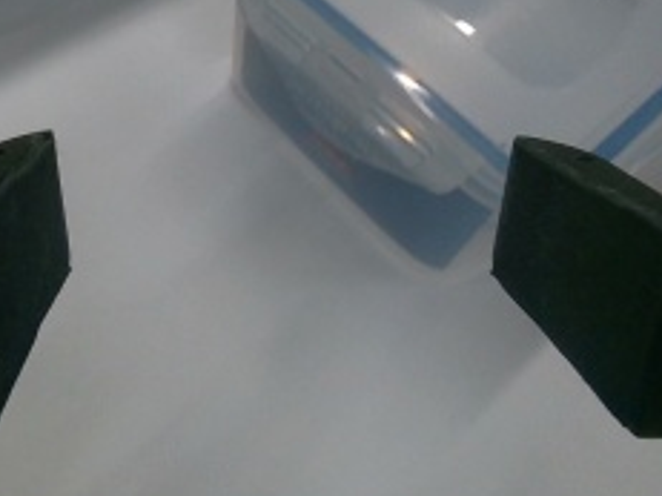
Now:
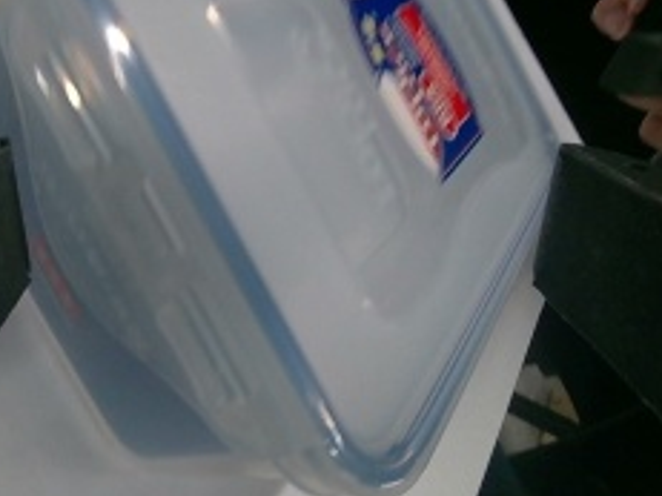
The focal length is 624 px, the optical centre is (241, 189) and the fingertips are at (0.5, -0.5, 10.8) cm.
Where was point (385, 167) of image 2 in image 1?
out of view
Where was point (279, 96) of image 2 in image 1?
out of view
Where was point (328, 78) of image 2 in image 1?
out of view
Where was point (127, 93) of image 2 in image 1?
[304, 9]
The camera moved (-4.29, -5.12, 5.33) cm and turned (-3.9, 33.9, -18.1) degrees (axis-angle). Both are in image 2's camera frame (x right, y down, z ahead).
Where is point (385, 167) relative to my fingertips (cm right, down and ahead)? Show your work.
Same point in image 1: out of view, so can't triangulate
Estimated depth ≈ 13.3 cm
Right of the camera = (x - centre x) × depth / focal length = (385 - 241) × 13.3 / 624 = 3.1 cm
Down from the camera = (y - centre y) × depth / focal length = (167 - 189) × 13.3 / 624 = -0.5 cm
Offset = (right, down, depth) - fingertips = (3.1, -0.5, 13.3) - (0.5, -0.5, 10.8) = (2.6, 0.0, 2.5) cm
Would the fingertips close on that exact spot? no
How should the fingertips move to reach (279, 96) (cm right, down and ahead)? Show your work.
Same point in image 1: out of view, so can't triangulate
Estimated depth ≈ 11.6 cm
Right of the camera = (x - centre x) × depth / focal length = (279 - 241) × 11.6 / 624 = 0.7 cm
Down from the camera = (y - centre y) × depth / focal length = (96 - 189) × 11.6 / 624 = -1.7 cm
Offset = (right, down, depth) - fingertips = (0.7, -1.7, 11.6) - (0.5, -0.5, 10.8) = (0.2, -1.2, 0.8) cm
Would the fingertips close on that exact spot? maybe
